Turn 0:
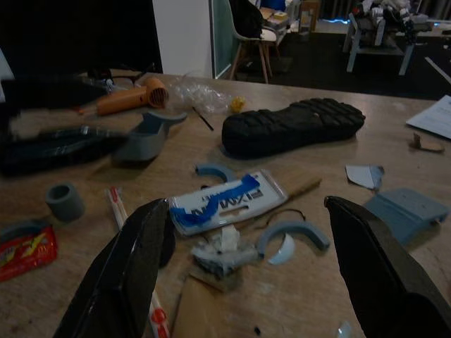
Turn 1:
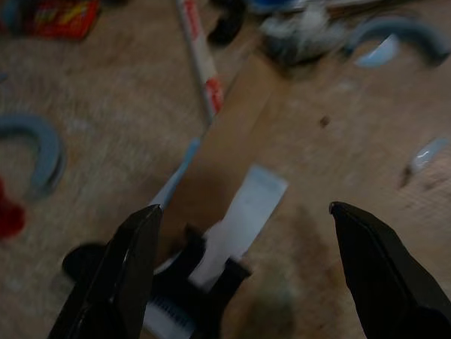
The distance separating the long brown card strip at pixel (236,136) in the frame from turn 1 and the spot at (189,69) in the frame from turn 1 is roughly 64mm.
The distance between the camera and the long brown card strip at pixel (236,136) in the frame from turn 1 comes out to 155mm.
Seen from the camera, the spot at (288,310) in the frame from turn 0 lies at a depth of 200mm.
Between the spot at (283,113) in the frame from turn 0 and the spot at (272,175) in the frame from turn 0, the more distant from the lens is the spot at (283,113) in the frame from turn 0.
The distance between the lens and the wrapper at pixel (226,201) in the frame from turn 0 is 271mm.
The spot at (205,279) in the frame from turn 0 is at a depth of 218mm.
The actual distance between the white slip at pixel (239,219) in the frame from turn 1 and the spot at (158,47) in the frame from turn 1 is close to 133mm.
